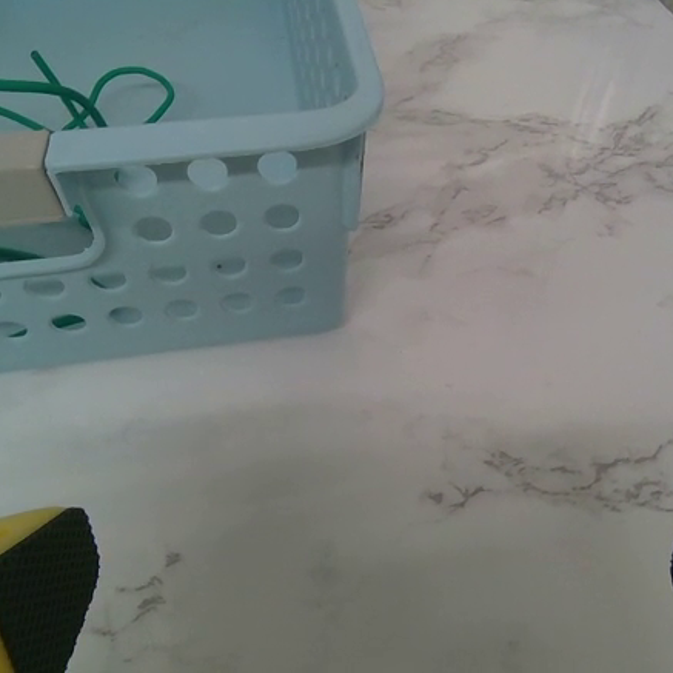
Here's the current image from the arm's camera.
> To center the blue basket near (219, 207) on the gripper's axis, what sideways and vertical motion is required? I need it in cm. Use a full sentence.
Depth aside, aligning with the blue basket needs a move of 3.6 centimetres to the left and 3.5 centimetres up.
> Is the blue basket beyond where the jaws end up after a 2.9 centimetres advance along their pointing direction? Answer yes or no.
yes
